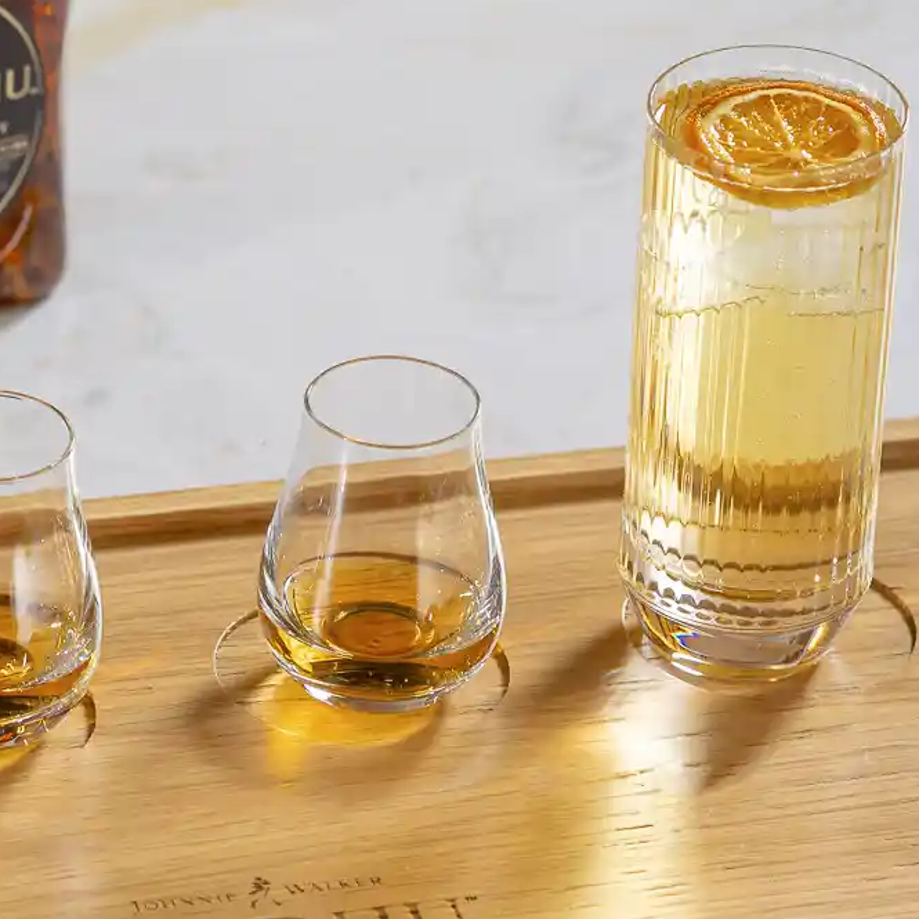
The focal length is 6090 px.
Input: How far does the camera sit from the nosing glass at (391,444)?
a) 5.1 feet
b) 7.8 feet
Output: a)
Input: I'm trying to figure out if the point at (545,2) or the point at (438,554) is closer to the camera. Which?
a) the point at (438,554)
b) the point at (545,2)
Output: a)
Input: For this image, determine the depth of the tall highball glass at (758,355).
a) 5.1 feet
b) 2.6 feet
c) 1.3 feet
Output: a)
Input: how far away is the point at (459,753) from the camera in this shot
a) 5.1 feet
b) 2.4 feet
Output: a)
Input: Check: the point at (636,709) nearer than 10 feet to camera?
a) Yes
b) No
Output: a)
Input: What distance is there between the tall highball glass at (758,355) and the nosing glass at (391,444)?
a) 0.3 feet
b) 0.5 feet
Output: a)
